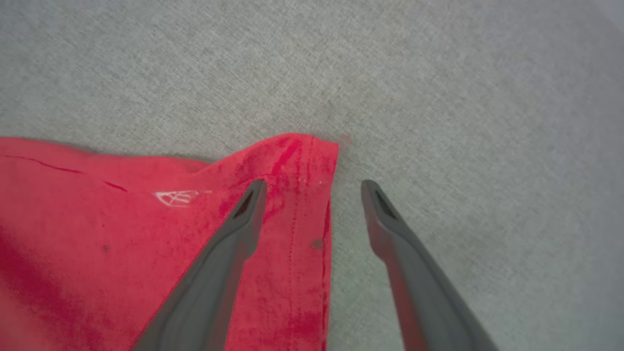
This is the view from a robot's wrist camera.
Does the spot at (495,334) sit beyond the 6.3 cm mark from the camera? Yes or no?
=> Yes.
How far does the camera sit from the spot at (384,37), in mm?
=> About 129 mm.
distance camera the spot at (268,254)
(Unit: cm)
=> Maybe 12.7 cm.
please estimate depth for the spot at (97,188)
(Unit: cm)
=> The camera is 11.7 cm from the spot at (97,188).
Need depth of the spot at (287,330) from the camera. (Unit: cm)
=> Around 13.1 cm.
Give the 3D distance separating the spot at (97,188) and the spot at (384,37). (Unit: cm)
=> The distance is about 17.0 cm.
